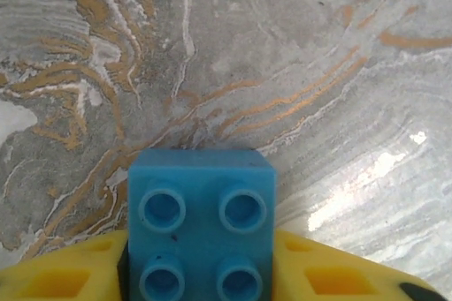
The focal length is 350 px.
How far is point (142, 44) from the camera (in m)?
0.09
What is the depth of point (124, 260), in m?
0.07
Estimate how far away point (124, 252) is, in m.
0.08
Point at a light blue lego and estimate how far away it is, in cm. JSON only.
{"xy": [202, 204], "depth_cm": 7.2}
